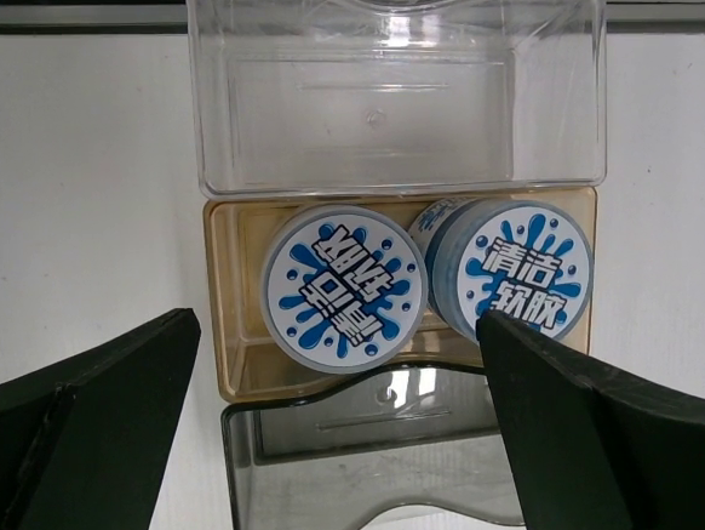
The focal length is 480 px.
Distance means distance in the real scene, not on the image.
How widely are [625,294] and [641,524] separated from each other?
0.247m

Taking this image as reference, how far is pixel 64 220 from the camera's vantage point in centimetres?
22.5

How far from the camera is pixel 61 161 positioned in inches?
8.69

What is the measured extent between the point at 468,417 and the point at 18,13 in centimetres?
30.4

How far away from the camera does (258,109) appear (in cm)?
23.1

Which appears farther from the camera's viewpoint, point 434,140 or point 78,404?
point 434,140

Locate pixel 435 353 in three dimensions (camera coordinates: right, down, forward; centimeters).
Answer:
(3.6, 3.9, 20.8)

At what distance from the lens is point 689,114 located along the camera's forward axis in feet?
0.893

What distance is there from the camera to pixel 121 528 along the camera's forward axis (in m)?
0.103

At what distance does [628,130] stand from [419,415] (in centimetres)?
20.1

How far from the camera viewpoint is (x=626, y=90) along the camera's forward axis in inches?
10.36

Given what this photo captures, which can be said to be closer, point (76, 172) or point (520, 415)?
point (520, 415)

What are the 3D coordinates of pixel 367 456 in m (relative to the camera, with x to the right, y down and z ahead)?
(0.009, 0.109, 0.269)

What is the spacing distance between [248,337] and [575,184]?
0.544ft

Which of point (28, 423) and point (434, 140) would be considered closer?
point (28, 423)

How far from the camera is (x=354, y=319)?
0.586 ft

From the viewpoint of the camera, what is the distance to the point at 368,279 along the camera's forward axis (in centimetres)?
17.7

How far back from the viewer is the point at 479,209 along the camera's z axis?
7.47 inches

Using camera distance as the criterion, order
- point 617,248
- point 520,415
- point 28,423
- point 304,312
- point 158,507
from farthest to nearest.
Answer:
1. point 617,248
2. point 158,507
3. point 304,312
4. point 520,415
5. point 28,423

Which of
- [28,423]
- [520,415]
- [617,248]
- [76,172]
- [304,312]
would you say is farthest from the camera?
[617,248]

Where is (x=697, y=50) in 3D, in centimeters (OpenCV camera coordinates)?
(19.7, -12.2, 26.7)

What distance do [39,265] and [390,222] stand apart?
17.2 cm

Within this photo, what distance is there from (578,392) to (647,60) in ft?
0.844
